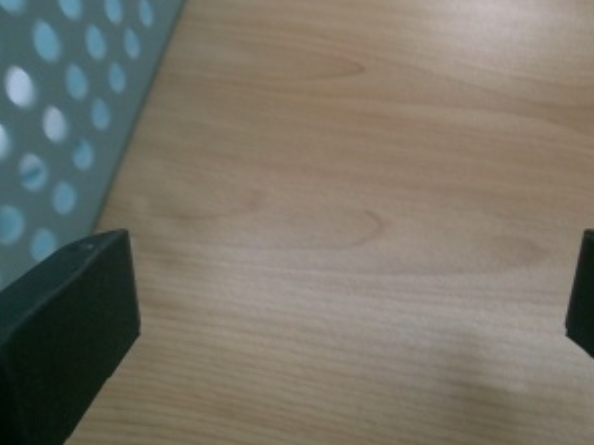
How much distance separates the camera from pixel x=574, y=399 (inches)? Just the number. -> 4.7
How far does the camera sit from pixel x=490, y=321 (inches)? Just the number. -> 5.1
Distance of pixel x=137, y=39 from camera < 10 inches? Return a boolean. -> True
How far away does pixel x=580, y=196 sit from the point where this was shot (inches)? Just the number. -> 5.6
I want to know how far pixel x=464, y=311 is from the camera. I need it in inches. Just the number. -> 5.2
